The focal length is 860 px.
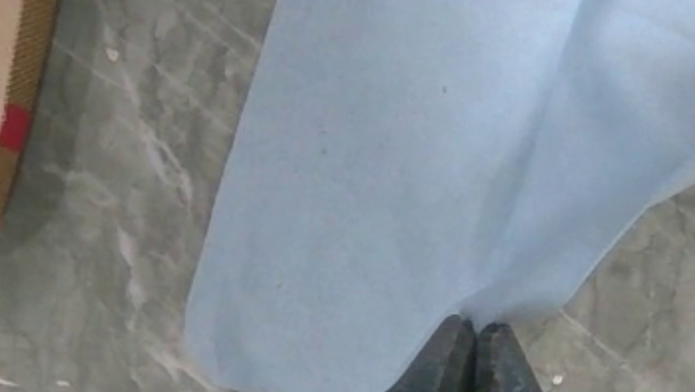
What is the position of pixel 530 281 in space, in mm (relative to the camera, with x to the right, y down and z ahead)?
(42, 20, 195)

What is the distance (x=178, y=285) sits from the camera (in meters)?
0.215

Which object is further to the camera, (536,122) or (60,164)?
(60,164)

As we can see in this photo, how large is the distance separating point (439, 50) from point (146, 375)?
104 mm

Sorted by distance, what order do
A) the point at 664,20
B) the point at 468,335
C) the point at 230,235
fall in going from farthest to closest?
the point at 230,235, the point at 664,20, the point at 468,335

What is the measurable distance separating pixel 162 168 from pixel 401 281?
2.49 inches

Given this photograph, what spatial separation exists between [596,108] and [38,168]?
134 millimetres

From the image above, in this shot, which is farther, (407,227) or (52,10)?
(52,10)

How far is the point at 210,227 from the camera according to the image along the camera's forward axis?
0.698 ft

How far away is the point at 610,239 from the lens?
19.0 cm

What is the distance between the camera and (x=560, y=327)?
7.58 inches

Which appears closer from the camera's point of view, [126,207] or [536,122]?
[536,122]

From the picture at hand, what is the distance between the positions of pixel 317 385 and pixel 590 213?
0.076m

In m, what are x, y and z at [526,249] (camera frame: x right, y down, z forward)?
(0.041, 0.012, 0.195)

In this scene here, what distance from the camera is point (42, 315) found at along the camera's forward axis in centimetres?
22.3

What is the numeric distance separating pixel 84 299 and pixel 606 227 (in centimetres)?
12.6

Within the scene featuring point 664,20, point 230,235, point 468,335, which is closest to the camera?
point 468,335

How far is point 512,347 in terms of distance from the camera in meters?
0.125

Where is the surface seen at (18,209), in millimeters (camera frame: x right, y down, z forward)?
(-77, 4, 225)

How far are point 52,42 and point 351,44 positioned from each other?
73mm

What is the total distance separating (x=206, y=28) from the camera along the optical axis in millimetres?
215

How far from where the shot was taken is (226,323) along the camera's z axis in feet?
0.694

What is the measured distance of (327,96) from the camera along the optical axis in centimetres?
20.7
